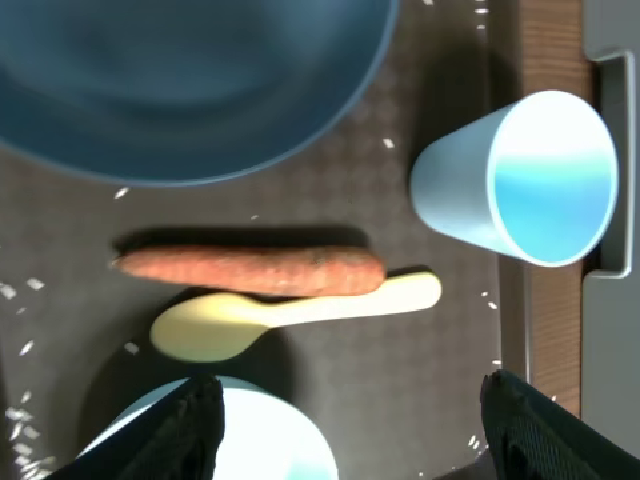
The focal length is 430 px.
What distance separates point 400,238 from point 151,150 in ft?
0.461

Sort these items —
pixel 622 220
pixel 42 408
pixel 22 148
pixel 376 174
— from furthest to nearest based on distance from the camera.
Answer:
pixel 622 220, pixel 376 174, pixel 42 408, pixel 22 148

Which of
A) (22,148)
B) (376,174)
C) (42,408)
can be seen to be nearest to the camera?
(22,148)

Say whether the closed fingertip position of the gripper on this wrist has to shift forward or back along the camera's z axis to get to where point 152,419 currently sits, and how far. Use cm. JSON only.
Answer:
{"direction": "back", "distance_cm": 2.0}

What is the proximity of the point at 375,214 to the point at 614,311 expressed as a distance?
0.623 feet

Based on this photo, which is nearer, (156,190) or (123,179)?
(123,179)

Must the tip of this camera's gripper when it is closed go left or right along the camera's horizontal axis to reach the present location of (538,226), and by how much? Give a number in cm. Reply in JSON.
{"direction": "right", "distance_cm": 10.5}

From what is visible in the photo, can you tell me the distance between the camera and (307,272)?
21.1 cm

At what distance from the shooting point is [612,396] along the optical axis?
29.3 cm

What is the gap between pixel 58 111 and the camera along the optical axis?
176mm

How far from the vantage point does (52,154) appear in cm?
15.6

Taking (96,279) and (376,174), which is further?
(376,174)

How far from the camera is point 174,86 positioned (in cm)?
20.5

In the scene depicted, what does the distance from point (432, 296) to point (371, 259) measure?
0.188 ft

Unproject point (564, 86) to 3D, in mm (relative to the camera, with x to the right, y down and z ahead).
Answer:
(170, -107, 288)

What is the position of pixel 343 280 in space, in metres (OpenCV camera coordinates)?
(0.012, 0.020, 0.216)

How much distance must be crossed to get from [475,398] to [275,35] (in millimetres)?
250

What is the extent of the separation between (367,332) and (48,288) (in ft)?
0.523

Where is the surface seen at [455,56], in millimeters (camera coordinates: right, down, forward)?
(82, -111, 255)

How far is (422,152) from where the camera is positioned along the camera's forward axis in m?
0.247

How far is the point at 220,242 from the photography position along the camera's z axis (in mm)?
221

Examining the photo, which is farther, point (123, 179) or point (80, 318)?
point (80, 318)

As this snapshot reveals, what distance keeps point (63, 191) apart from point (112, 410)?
104mm

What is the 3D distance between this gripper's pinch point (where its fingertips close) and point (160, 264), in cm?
13.1

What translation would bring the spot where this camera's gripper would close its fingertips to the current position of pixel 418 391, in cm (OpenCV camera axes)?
(5.5, 6.0, 17.0)

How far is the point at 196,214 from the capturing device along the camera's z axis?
0.216 metres

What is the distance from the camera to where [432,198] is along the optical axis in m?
0.226
